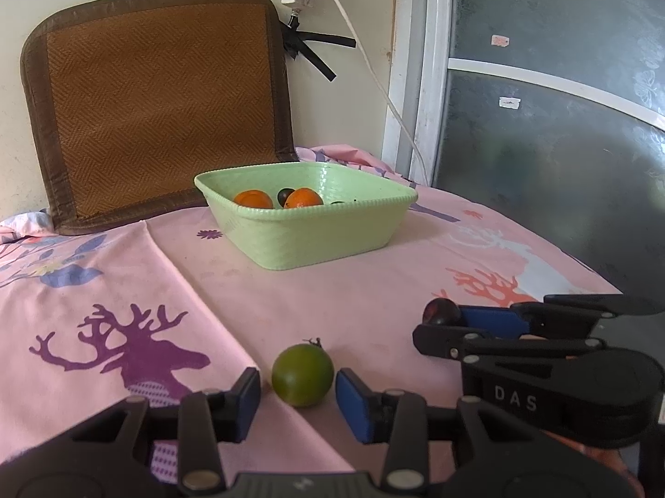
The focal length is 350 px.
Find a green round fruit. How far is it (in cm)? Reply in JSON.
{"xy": [303, 375], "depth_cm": 14.5}
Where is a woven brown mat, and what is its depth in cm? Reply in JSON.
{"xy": [156, 104], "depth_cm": 38.8}
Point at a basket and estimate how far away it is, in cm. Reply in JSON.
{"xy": [309, 213], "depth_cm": 23.0}
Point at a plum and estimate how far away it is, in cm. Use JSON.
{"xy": [442, 310], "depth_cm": 19.6}
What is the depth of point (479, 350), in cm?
14.3
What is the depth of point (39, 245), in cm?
32.0
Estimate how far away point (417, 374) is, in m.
0.182
